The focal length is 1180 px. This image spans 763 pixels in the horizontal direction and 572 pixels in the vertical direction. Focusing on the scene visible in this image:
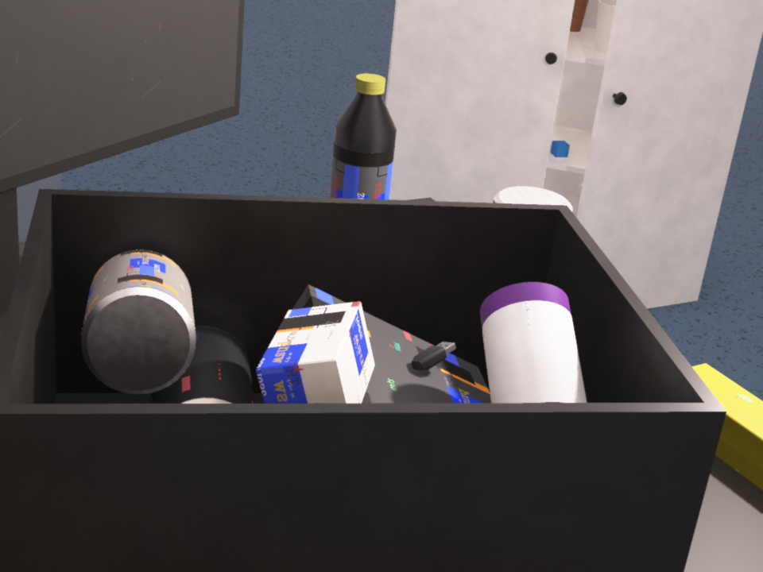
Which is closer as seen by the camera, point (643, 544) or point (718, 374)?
point (643, 544)

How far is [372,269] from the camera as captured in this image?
912mm

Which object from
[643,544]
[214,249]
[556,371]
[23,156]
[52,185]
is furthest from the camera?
[52,185]

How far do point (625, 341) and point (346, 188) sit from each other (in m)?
0.494

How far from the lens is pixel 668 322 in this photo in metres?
2.773

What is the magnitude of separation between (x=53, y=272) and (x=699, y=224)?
215.1 centimetres

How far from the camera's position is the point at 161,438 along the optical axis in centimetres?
60.9

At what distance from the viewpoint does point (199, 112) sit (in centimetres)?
113.2

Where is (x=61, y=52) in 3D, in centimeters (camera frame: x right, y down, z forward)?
(-26.0, -19.0, 95.8)

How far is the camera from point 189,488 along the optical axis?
62.6cm

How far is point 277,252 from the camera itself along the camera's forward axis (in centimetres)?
89.2

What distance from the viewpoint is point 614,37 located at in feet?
7.942

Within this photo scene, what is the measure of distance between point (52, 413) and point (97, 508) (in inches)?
2.47

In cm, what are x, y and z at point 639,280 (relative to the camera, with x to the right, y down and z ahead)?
(60.6, -1.2, 276.7)

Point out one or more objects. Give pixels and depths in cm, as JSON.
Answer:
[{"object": "bottle", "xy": [364, 144], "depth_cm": 118.7}, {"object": "box", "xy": [318, 357], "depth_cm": 66.6}]

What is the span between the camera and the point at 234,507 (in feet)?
2.086

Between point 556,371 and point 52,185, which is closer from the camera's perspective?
point 556,371

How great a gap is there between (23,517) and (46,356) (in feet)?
0.741
